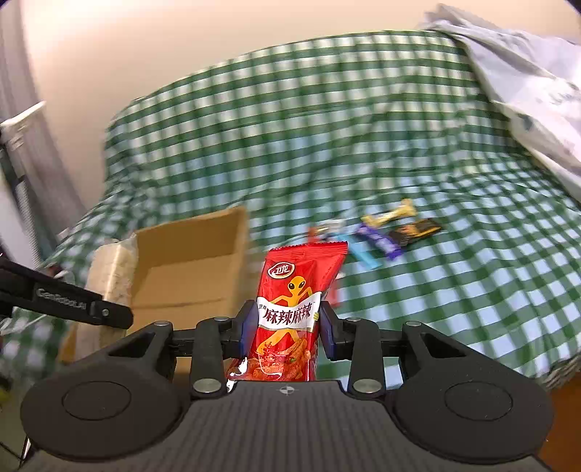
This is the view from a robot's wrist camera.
[request] How much distance separates the camera from the spot at pixel (295, 163)?
[reply] 67.1 cm.
[request] How far are the spot at pixel (295, 163) and the spot at pixel (182, 312) from each other?
[reply] 44.4 cm.
[request] Which of the spot at pixel (182, 312) and the spot at pixel (471, 194) is at the front, depth-wise?
[reply] The spot at pixel (182, 312).
[request] Okay, the spot at pixel (487, 305) versus the spot at pixel (396, 101): which one's closer to the camera?
[reply] The spot at pixel (487, 305).
[request] Estimate the true distance between the spot at pixel (356, 92) and the spot at pixel (396, 101).
[reply] 11.6 cm.
[request] What is the direct line distance between the spot at pixel (471, 194) and the spot at pixel (364, 79)?
[reply] 40.5 cm.
[request] What distance is the spot at pixel (364, 79) from the camera at?
[reply] 61.1 cm.
